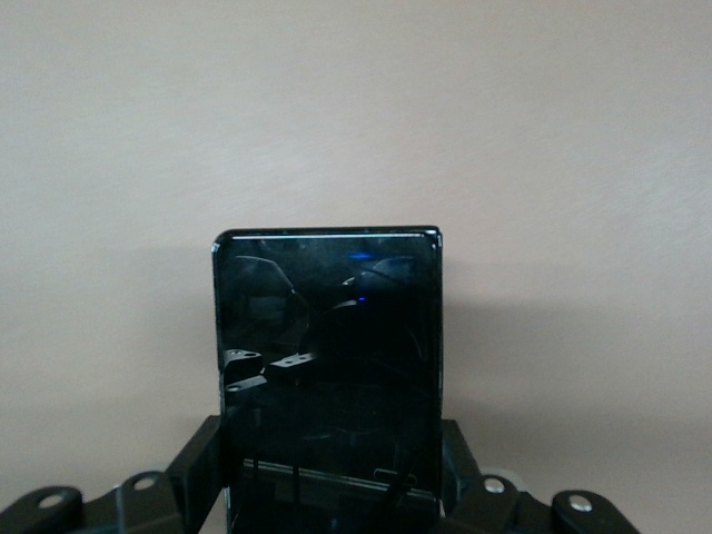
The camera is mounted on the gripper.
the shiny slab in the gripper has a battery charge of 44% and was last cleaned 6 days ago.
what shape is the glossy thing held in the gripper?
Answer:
it looks like a flat rectangle with rounded corners.
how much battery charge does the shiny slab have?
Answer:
44%
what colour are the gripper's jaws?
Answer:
black
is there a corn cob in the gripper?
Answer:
no, there isn't
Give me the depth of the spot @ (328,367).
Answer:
0.133 m
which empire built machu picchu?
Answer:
machu picchu was built by the inca empire.
